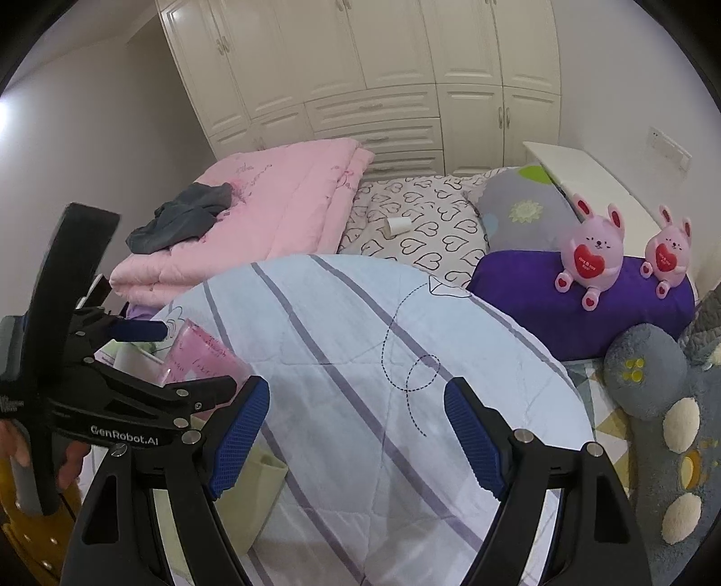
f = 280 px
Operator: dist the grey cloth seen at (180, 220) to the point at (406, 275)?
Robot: about 86.5 centimeters
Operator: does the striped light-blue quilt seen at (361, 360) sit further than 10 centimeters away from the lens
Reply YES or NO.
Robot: YES
